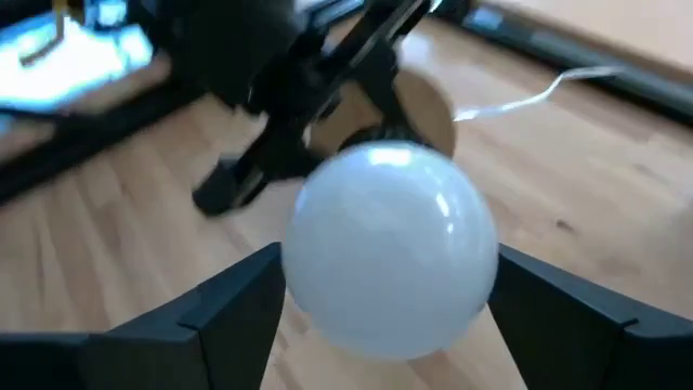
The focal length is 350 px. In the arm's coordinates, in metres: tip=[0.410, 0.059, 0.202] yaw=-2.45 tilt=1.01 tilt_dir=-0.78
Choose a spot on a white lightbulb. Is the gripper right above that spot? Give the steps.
White lightbulb: pixel (391, 249)
Going straight down, the gripper lands at: (386, 255)
Offset right in the picture ~ 0.002 m
Offset up in the picture ~ -0.010 m
Picture right, in the arm's axes = (cos(yaw), sin(yaw)) = (cos(-2.45), sin(-2.45)) = (-0.770, -0.638)
Picture up, in the arm's axes = (-sin(yaw), cos(yaw)) = (0.638, -0.770)
Move = offset right * picture right + offset up * picture up = 0.002 * (-0.770, -0.638) + (-0.010) * (0.638, -0.770) = (-0.008, 0.006) m
Goal = tip + move = (0.410, 0.059) + (-0.008, 0.006) = (0.402, 0.065) m
Distance to move = sqrt((-0.008)**2 + 0.006**2) = 0.010 m
Lined up (within 0.02 m)? 0.010 < 0.02, so yes
